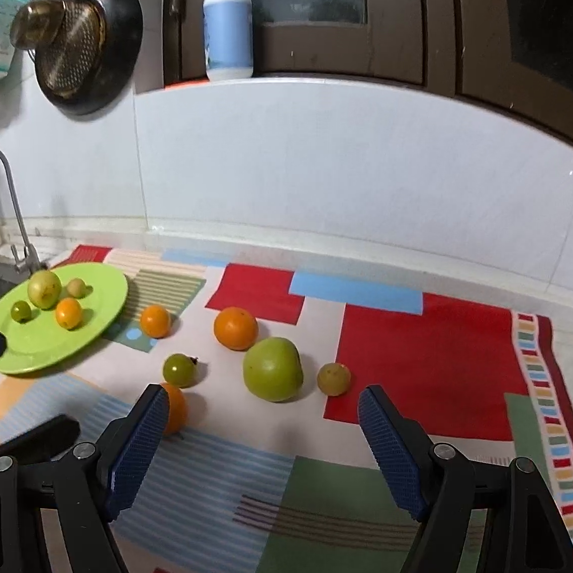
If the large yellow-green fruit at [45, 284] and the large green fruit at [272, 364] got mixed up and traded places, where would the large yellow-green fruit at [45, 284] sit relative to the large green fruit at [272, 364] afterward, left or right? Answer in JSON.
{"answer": "right"}
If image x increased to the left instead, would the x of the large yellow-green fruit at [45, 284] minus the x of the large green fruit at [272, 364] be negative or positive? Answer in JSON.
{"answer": "positive"}
